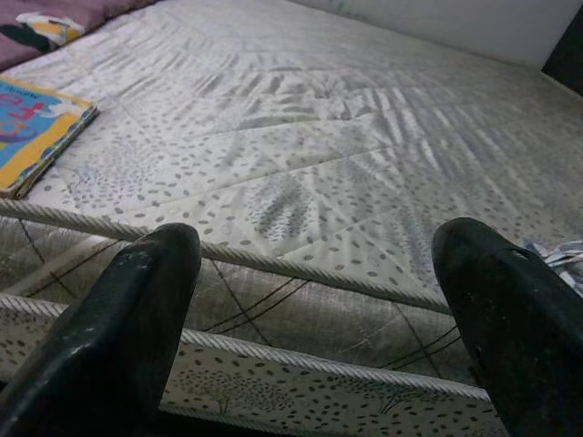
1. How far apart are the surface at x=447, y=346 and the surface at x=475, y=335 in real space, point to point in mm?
236
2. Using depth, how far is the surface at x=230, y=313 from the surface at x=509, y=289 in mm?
234
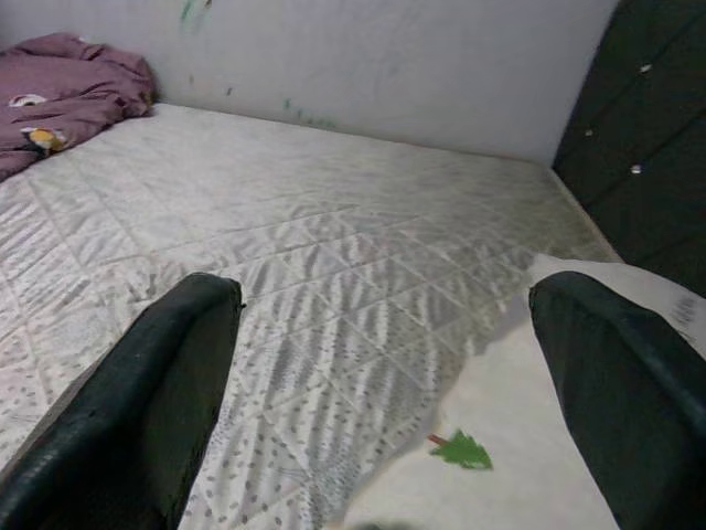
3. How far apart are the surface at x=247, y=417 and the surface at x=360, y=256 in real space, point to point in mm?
371
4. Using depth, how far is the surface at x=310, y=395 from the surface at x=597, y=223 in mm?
806
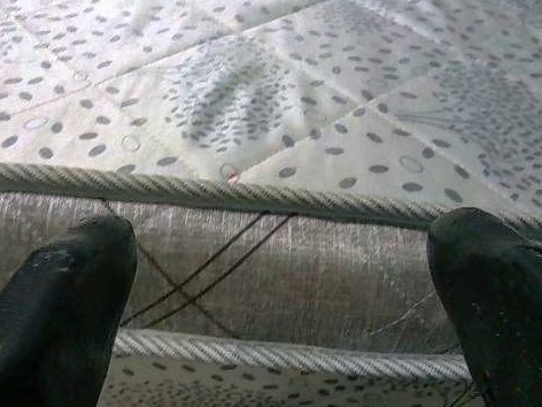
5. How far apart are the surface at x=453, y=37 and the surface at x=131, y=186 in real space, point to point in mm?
231
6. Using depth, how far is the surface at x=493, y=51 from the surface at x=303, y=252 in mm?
202
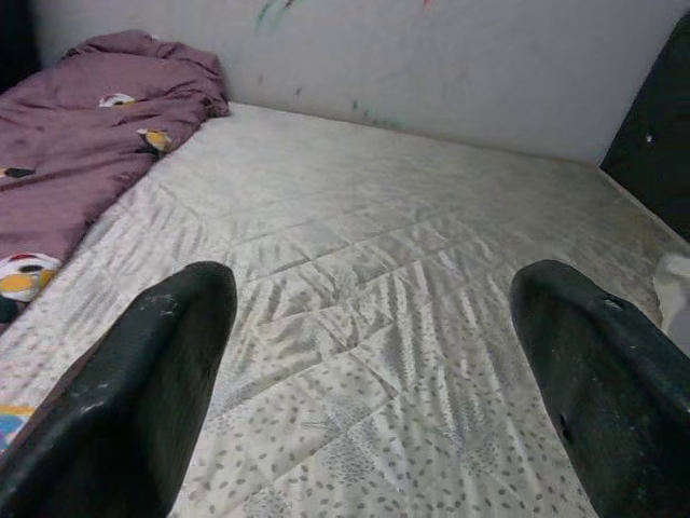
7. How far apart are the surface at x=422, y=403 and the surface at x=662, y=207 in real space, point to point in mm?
970
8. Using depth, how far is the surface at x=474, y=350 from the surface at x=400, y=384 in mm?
137
